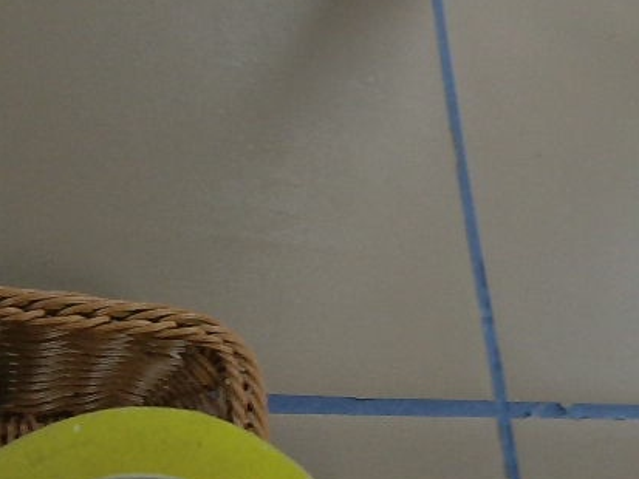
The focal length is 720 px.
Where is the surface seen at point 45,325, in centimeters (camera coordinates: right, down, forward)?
(-10.5, 3.3, 27.1)

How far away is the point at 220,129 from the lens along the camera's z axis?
0.42 metres

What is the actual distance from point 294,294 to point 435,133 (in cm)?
16.7

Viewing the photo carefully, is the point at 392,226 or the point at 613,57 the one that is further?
the point at 613,57

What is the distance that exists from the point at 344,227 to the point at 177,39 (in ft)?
0.48

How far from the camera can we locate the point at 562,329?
1.584 ft

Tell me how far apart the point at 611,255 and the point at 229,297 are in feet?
0.99

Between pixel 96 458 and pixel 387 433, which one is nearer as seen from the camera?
pixel 96 458

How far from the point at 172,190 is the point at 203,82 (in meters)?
0.07

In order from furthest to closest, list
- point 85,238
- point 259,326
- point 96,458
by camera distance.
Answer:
point 259,326, point 85,238, point 96,458

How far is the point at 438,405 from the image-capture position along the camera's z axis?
416mm

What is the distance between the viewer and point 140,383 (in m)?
0.31

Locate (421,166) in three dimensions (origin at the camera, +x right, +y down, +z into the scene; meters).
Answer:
(0.067, -0.048, 0.477)

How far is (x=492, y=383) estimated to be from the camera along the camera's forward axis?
440mm

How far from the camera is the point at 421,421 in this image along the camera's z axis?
16.01 inches

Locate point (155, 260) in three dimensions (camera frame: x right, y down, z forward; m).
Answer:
(-0.085, 0.011, 0.369)

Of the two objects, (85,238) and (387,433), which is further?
(387,433)

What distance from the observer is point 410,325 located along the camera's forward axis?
427 millimetres

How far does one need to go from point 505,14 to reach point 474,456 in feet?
1.13

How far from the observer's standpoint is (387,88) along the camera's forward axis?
48.9cm

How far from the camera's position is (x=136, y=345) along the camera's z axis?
11.47 inches

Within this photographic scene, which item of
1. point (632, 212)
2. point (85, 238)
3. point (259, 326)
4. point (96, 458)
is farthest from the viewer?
point (632, 212)

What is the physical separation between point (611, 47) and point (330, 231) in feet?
1.15
